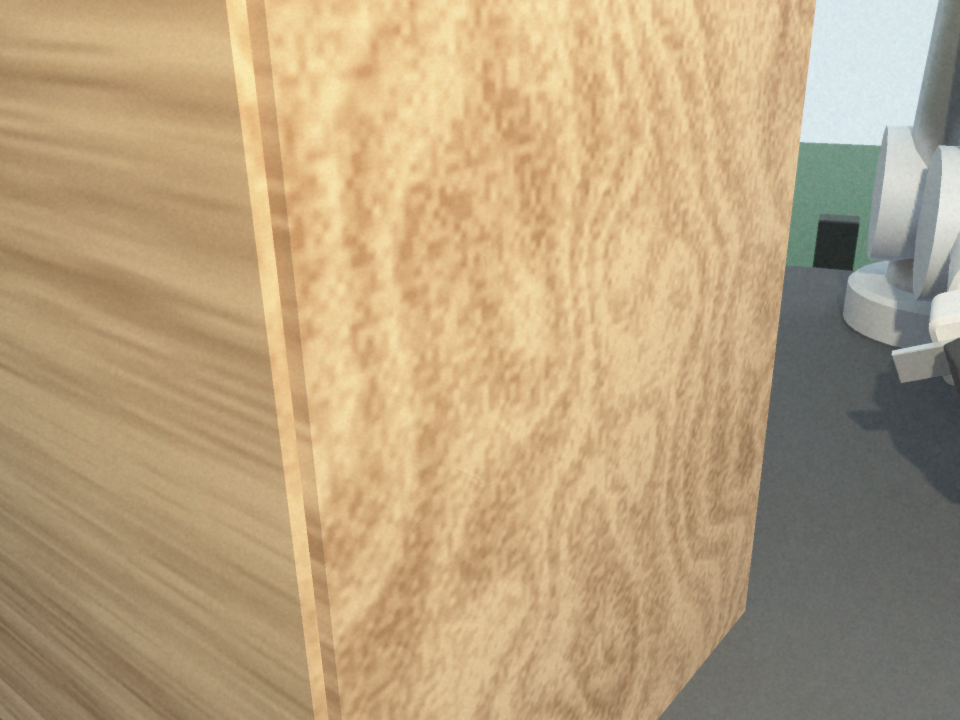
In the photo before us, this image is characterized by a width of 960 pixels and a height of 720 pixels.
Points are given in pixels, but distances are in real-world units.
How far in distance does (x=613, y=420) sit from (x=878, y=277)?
51.0cm

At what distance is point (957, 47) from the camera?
544 mm

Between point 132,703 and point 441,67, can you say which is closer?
point 441,67

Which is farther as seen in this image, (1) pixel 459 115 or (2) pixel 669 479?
(2) pixel 669 479

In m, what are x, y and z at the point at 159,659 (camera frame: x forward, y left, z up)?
(0.225, 0.079, -0.074)

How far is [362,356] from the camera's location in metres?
0.16

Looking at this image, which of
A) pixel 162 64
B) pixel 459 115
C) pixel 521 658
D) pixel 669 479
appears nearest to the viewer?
pixel 162 64

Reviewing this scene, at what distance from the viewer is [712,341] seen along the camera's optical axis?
0.29 meters

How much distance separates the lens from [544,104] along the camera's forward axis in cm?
18.9

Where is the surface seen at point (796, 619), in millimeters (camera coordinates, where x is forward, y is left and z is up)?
(382, -133, -109)

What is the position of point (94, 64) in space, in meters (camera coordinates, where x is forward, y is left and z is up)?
(0.157, 0.067, 0.051)

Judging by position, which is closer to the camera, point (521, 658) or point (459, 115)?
point (459, 115)

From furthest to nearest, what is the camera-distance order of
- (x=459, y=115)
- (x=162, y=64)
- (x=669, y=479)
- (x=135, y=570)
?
(x=669, y=479) > (x=135, y=570) > (x=459, y=115) > (x=162, y=64)

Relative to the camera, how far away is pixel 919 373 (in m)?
0.45

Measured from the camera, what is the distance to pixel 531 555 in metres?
0.23

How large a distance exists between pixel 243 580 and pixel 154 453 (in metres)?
0.03

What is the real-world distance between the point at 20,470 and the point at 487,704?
0.14 m

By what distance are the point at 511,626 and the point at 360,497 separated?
7.8cm

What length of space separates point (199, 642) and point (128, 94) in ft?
0.40

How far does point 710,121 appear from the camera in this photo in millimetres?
252

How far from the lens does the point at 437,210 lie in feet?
0.56

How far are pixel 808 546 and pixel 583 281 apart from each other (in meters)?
0.27

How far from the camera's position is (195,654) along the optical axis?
211mm
